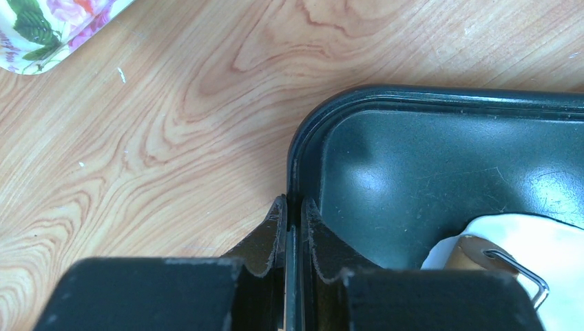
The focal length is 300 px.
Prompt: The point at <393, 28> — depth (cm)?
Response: Close to 12.4 cm.

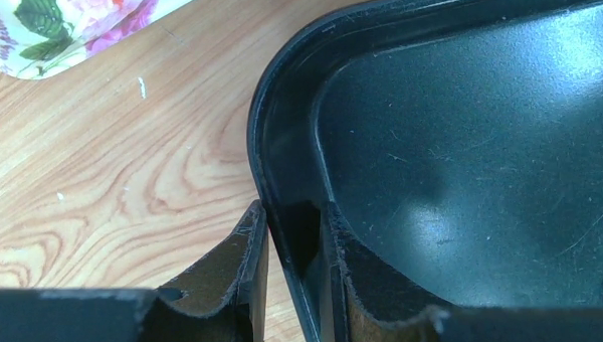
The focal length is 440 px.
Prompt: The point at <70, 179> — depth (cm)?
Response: Close to 17.3 cm.

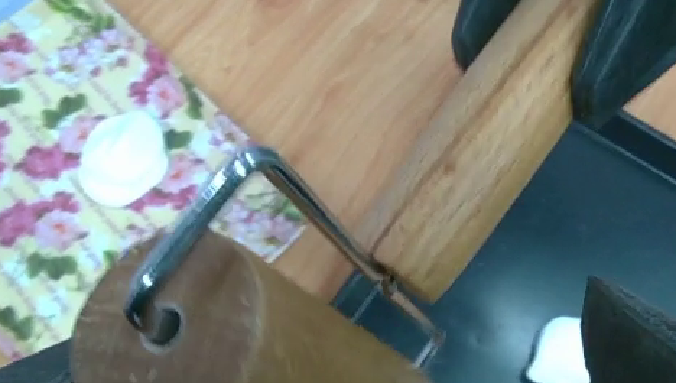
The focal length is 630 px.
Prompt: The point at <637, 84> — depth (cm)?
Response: Close to 12.3 cm.

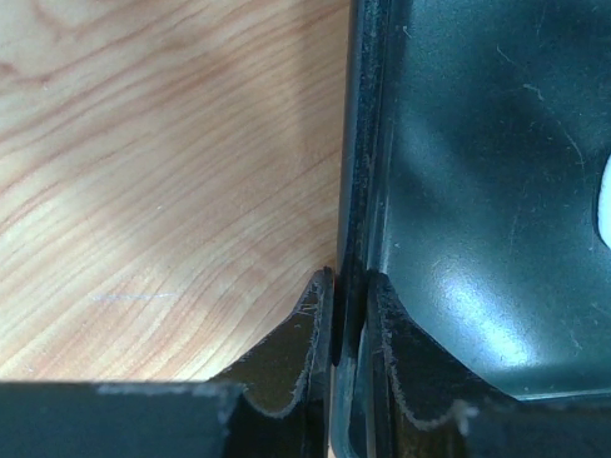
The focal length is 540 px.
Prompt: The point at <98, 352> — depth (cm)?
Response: Close to 16.5 cm.

